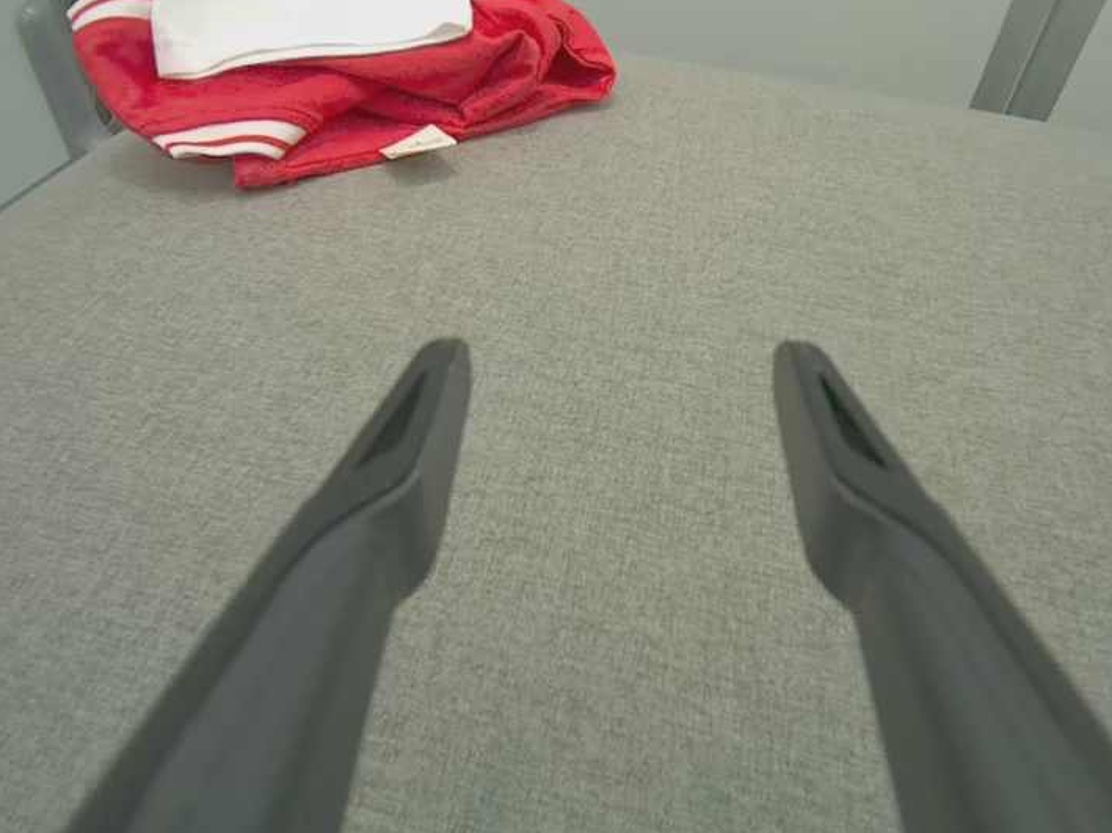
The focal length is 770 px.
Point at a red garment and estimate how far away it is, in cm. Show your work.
Pixel: (295, 118)
Edges: (97, 92), (611, 58)
Apparent span = sqrt((611 - 97)^2 + (92 - 58)^2) = 515 px
True span: about 22.5 cm
Depth = focal length * true span / apparent span = 770 * 22.5 / 515 = 33.6 cm
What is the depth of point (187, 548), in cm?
19.3
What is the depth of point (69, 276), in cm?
26.9
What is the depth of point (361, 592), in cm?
7.2
